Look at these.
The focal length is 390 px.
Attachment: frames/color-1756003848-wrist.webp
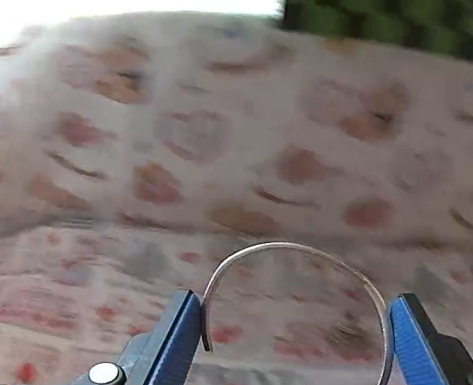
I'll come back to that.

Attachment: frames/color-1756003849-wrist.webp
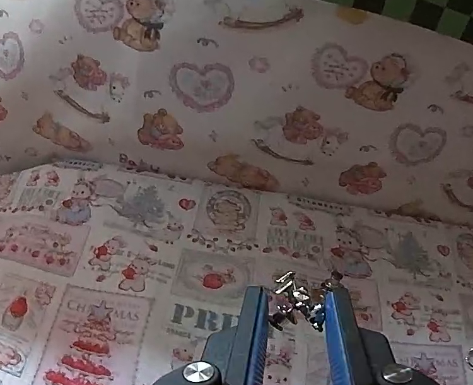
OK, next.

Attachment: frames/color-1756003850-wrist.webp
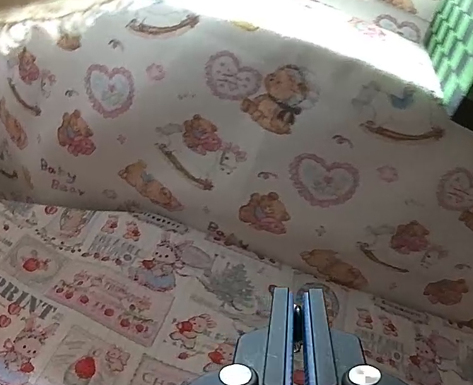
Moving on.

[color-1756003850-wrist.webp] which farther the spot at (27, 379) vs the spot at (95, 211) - The spot at (95, 211)
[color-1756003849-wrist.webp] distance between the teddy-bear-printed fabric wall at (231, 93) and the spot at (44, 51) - 0.116 m
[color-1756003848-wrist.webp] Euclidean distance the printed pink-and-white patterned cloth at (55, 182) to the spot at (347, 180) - 0.209 m
